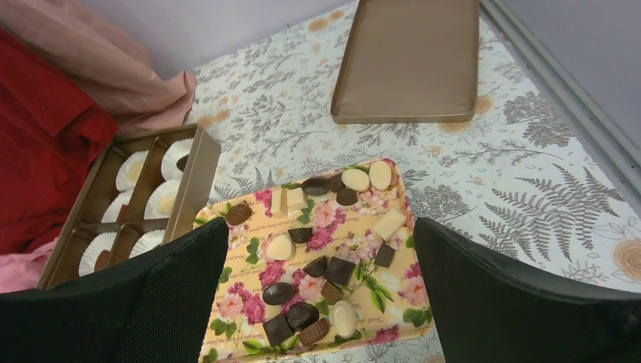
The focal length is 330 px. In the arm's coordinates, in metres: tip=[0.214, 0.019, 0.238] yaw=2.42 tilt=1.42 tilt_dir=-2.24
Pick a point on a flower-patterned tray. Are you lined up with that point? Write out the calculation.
Flower-patterned tray: at (385, 294)
Going straight down, the gripper lands at: (392, 310)
Offset right in the picture ≈ -0.005 m
Offset up in the picture ≈ 0.017 m
Picture right, in the arm's axes = (cos(yaw), sin(yaw)) = (cos(2.42), sin(2.42)) = (-0.751, 0.661)
Picture up, in the arm's axes = (-sin(yaw), cos(yaw)) = (-0.661, -0.751)
Move = offset right × picture right + offset up × picture up = -0.005 × (-0.751, 0.661) + 0.017 × (-0.661, -0.751) = (-0.007, -0.016) m
Goal = tip + move = (0.214, 0.019) + (-0.007, -0.016) = (0.207, 0.003) m
Length of the move = √((-0.007)² + (-0.016)²) = 0.017 m
Lined up (within 0.02 m)? 0.017 < 0.02, so yes
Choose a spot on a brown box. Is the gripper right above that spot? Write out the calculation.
Brown box: at (406, 82)
Going straight down, the gripper lands at: (392, 310)
Offset right in the picture ≈ 0.054 m
Offset up in the picture ≈ 0.323 m
Picture right, in the arm's axes = (cos(yaw), sin(yaw)) = (cos(2.42), sin(2.42)) = (-0.751, 0.661)
Picture up, in the arm's axes = (-sin(yaw), cos(yaw)) = (-0.661, -0.751)
Move = offset right × picture right + offset up × picture up = 0.054 × (-0.751, 0.661) + 0.323 × (-0.661, -0.751) = (-0.254, -0.207) m
Goal = tip + move = (0.214, 0.019) + (-0.254, -0.207) = (-0.040, -0.188) m
Length of the move = √((-0.254)² + (-0.207)²) = 0.328 m
Lined up (within 0.02 m)? 0.328 ≥ 0.02, so no
